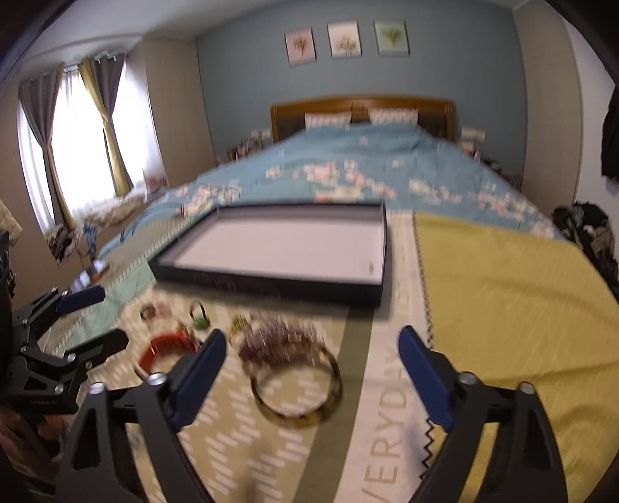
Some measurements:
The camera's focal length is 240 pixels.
In this image, the depth of the bed @ <348, 162> is roughly 939 mm.
The camera sees point <265, 105> at a depth of 2118 mm.
The distance from the camera to point <219, 259> is 308 mm.
